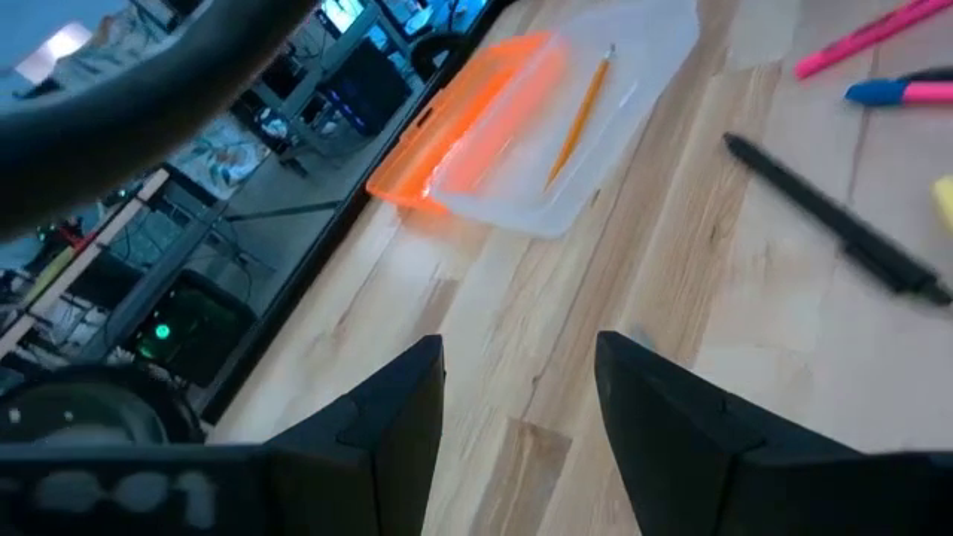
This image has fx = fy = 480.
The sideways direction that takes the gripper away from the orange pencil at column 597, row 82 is left.
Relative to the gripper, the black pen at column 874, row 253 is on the right.
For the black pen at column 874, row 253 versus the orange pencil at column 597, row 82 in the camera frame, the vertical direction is down.
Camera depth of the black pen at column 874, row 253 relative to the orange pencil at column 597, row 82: closer.
